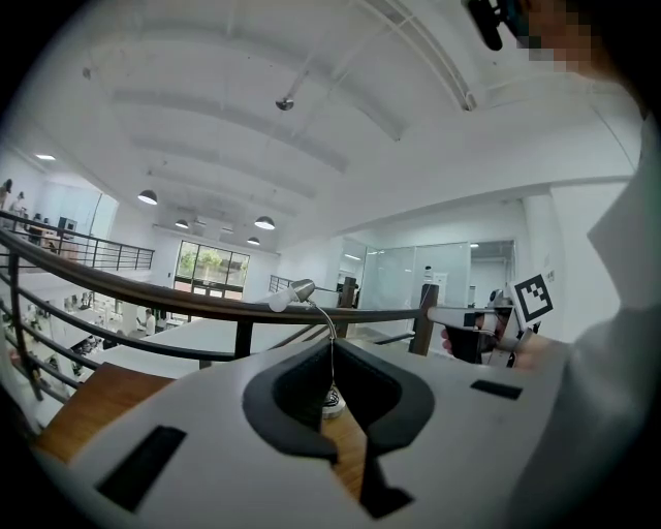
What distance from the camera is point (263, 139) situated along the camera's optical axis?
2.432 m

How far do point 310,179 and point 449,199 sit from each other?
10.262 feet

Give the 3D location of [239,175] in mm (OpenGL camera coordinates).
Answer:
(-2350, 2294, -3325)

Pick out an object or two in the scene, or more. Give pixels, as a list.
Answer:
- lamp (331, 401)

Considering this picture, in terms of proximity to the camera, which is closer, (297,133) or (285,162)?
(297,133)

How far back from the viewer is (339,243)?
146.66 inches

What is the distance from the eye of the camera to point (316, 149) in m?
2.675

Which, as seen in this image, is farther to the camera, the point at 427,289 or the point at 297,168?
the point at 297,168

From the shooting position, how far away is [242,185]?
146.10 inches

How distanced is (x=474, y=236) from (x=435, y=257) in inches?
39.65

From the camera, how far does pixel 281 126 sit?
2169 mm

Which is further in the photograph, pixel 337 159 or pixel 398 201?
pixel 337 159

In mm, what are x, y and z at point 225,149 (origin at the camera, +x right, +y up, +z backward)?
(-2290, 2514, -2540)

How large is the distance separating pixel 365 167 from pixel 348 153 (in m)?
0.466

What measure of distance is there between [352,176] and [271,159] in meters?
1.838

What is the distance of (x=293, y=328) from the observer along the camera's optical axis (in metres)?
2.219

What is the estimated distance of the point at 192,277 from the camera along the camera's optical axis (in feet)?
15.756

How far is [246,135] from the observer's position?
2.290m
